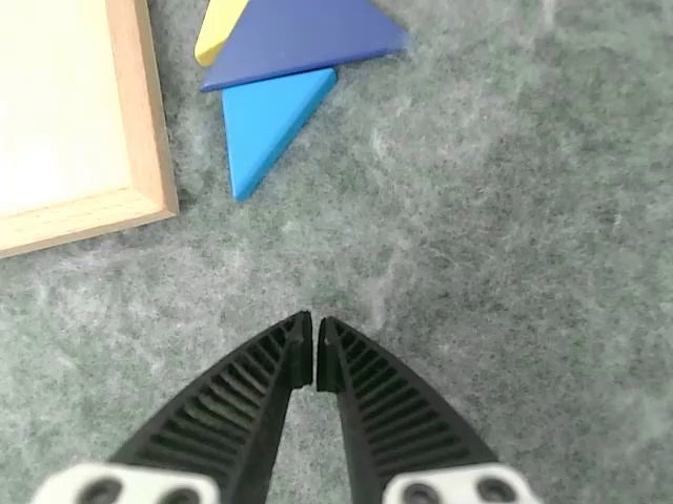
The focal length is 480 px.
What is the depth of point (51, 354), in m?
0.15
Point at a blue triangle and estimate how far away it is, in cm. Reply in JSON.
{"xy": [267, 121], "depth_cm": 14.4}
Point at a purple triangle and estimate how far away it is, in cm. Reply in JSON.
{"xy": [304, 38], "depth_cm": 14.4}
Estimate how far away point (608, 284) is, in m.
0.13
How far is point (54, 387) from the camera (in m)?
0.14
